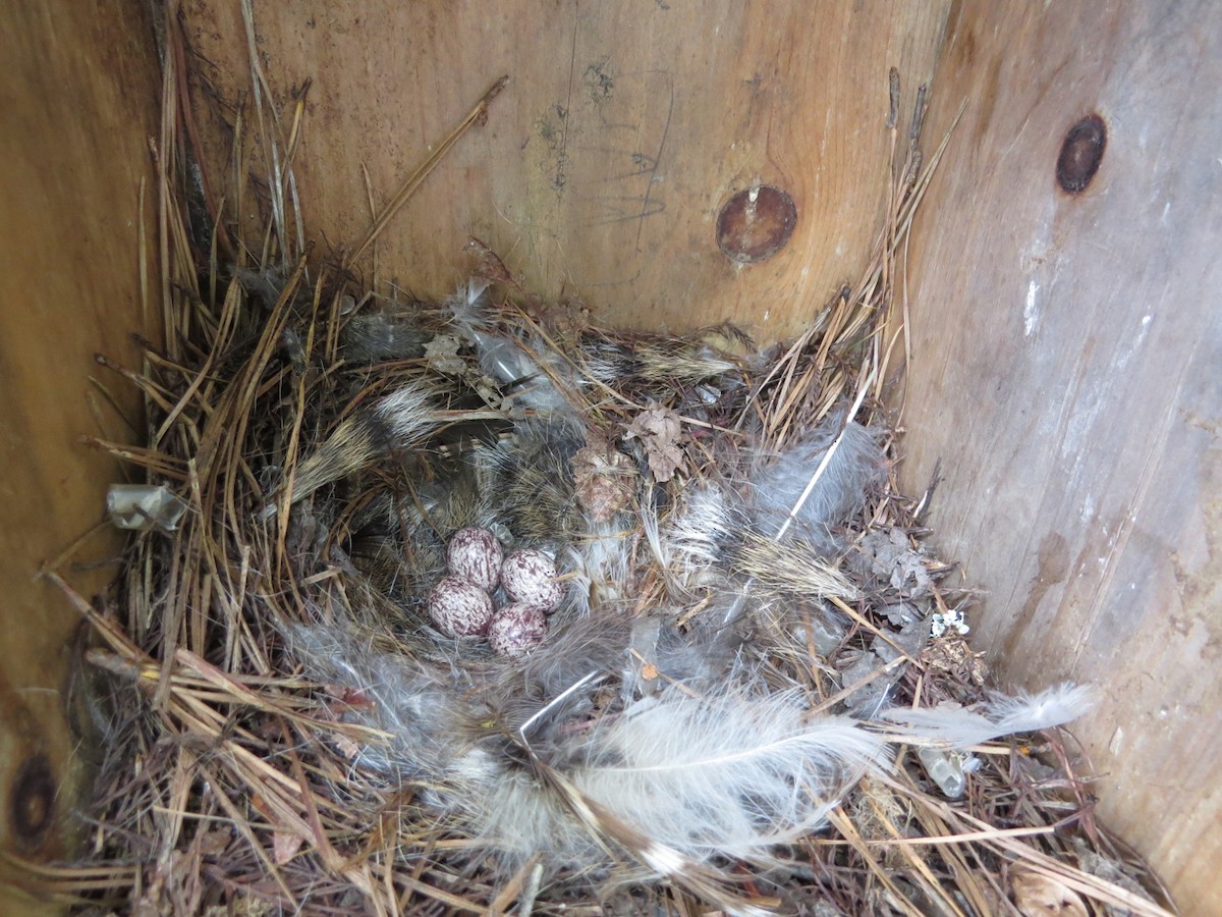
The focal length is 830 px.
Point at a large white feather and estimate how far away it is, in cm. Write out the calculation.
Location: (995, 716)
Edges: (885, 719), (1093, 702)
Apparent size = sqrt((1093 - 885)^2 + (719 - 702)^2) = 209 px
Actual size ≈ 6.0 cm
Depth = focal length * actual size / apparent size = 830 * 6.0 / 209 = 23.8 cm
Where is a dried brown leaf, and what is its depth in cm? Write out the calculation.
Location: (659, 440)
Edges: (649, 402), (670, 478)
Apparent size = sqrt((670 - 649)^2 + (478 - 402)^2) = 79 px
Actual size ≈ 2.9 cm
Depth = focal length * actual size / apparent size = 830 * 2.9 / 79 = 30.5 cm
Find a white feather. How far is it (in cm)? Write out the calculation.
Location: (725, 770)
Edges: (570, 775), (881, 760)
Apparent size = sqrt((881 - 570)^2 + (775 - 760)^2) = 311 px
Actual size ≈ 8.6 cm
Depth = focal length * actual size / apparent size = 830 * 8.6 / 311 = 23.0 cm
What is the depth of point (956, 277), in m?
0.291
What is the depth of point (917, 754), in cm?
24.1
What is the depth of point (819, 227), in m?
0.325
